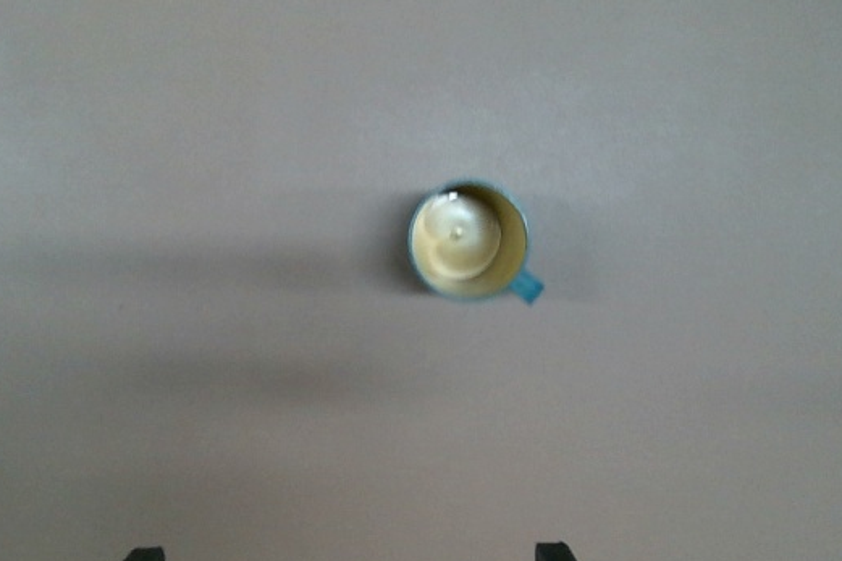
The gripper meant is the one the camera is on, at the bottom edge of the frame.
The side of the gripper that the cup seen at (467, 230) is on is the right.
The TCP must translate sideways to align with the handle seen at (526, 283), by 117 mm to the right.
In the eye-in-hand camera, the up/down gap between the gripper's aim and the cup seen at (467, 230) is 96 mm up.
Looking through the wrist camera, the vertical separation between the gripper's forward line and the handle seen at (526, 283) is 54 mm up.
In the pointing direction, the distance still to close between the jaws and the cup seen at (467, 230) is 356 mm.
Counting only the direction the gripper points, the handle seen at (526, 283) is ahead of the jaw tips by 338 mm.
